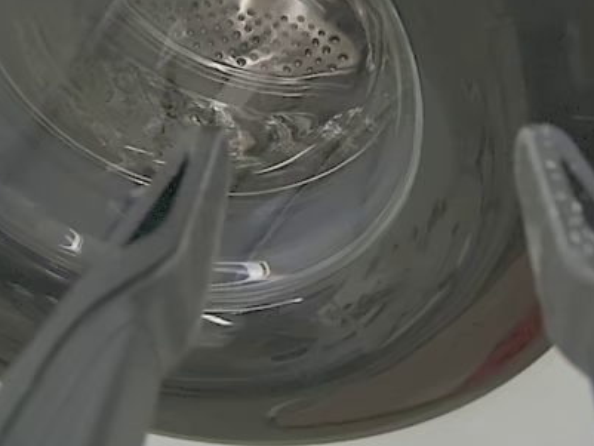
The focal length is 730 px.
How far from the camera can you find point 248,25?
417mm

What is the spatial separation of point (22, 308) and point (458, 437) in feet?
1.040

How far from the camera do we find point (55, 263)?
49.1 cm

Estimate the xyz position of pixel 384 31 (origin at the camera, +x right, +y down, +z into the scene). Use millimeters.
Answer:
(43, -95, 354)

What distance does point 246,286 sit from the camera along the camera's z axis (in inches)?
18.68

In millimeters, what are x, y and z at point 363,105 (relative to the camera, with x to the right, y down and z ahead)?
(39, -69, 426)

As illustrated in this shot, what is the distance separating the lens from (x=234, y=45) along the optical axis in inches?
16.83

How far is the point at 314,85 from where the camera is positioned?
0.434 meters

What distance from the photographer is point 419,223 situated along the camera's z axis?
395 millimetres

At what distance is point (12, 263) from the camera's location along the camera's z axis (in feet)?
1.592

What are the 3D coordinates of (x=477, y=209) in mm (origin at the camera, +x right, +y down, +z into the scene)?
(90, -7, 363)

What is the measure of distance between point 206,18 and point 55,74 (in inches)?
4.25

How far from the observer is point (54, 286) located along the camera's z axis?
0.490 m

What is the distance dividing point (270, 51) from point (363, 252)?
0.130m

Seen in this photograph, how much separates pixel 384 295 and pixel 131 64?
0.681 ft

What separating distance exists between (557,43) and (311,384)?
269 millimetres

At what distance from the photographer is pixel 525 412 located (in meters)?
0.525

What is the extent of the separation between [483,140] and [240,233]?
0.201 metres
